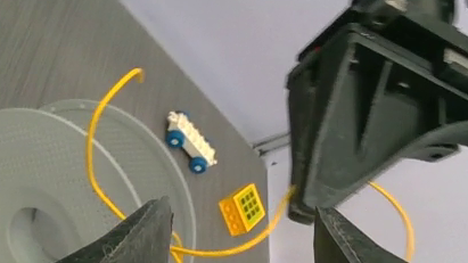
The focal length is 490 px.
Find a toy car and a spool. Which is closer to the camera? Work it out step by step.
Toy car: at (185, 138), depth ≈ 76.0 cm
Spool: at (21, 210), depth ≈ 36.3 cm
Depths: 36.3 < 76.0
Closer to the camera: spool
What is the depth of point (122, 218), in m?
0.325
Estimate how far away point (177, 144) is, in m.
0.754
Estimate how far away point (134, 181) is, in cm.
38.3
